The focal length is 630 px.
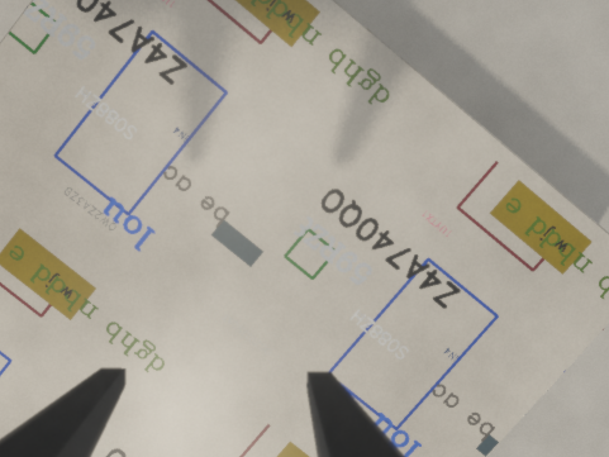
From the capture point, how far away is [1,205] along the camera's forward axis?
8.65 inches

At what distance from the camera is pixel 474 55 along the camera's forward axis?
27.2 cm

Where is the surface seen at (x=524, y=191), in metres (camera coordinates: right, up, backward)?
(0.078, 0.013, -0.231)

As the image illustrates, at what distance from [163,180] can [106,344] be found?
6.5cm

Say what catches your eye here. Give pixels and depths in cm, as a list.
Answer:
- box (208,239): 22.7 cm

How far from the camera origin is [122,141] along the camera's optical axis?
21.9 centimetres

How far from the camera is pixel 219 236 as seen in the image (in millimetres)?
227

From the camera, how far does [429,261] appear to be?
23.3 cm

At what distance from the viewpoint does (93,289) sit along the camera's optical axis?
227 millimetres

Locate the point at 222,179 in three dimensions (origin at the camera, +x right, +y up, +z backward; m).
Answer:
(-0.030, 0.018, -0.223)

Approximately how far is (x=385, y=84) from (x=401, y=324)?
0.288 ft

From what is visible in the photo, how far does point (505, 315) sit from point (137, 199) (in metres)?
0.14

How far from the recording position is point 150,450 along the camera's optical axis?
23.9 cm

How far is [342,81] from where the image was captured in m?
0.22
